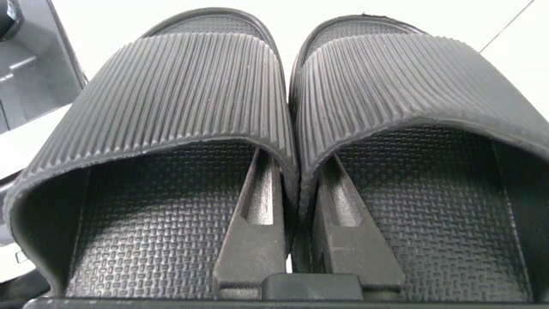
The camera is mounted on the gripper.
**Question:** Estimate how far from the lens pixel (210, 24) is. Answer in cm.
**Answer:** around 15.5 centimeters

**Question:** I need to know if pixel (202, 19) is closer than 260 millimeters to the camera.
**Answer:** yes

